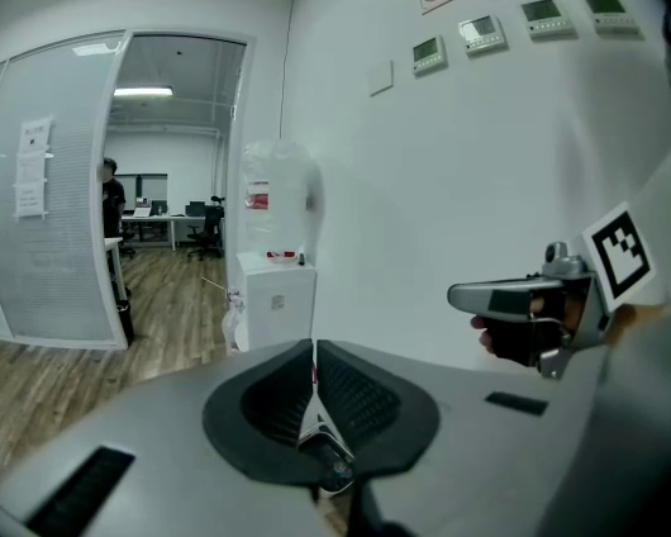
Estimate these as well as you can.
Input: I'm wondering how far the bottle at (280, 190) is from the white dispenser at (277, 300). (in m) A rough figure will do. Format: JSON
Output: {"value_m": 0.41}
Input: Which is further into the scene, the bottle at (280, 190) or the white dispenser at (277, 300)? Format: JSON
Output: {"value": "white dispenser"}
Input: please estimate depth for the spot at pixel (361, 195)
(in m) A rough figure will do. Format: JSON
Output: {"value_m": 0.53}
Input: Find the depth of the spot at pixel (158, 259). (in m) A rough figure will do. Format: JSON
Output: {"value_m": 2.69}
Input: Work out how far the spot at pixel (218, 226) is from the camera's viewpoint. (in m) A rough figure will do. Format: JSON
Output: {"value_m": 3.24}
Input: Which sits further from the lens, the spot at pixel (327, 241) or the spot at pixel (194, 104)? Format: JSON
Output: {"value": "spot at pixel (194, 104)"}
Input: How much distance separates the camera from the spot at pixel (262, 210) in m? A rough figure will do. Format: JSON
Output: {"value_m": 0.62}
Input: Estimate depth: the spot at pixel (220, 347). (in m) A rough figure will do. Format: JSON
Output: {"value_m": 1.28}
